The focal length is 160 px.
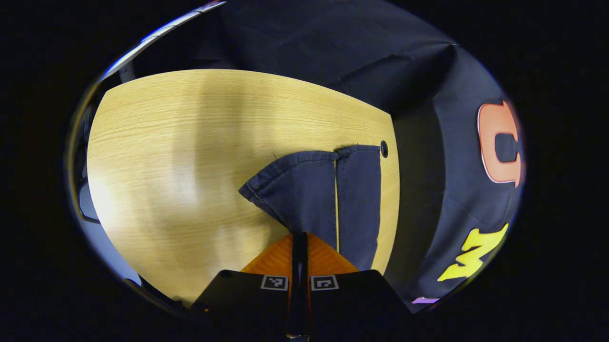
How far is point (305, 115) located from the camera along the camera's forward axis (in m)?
0.240

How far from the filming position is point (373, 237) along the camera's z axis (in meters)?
0.376

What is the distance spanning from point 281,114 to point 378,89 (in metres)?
0.542

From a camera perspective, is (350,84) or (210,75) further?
(350,84)

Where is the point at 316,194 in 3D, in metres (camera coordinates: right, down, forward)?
(0.019, 0.037, 0.242)

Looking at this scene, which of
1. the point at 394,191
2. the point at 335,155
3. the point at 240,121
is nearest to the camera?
the point at 240,121

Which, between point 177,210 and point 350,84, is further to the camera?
point 350,84

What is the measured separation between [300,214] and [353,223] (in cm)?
15.8

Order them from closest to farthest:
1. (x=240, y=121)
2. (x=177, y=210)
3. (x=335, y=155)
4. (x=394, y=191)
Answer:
(x=177, y=210) < (x=240, y=121) < (x=335, y=155) < (x=394, y=191)

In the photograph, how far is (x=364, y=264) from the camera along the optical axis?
1.177 feet

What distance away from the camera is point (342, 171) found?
0.282 metres

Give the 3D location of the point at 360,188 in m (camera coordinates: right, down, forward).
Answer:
(0.127, 0.038, 0.324)

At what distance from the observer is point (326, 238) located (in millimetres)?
255

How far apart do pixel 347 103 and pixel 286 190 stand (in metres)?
0.272

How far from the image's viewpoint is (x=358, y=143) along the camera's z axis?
0.337 metres

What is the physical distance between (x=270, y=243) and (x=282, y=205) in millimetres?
69

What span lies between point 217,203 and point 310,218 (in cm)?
14.1

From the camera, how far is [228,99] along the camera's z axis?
161 millimetres

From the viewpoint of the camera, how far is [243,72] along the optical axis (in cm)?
16.8

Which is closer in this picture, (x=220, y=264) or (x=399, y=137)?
(x=220, y=264)

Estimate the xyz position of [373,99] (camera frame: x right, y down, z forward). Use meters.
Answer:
(0.304, -0.369, 0.542)

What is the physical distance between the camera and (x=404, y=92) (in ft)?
1.384

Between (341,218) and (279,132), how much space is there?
8.53 inches
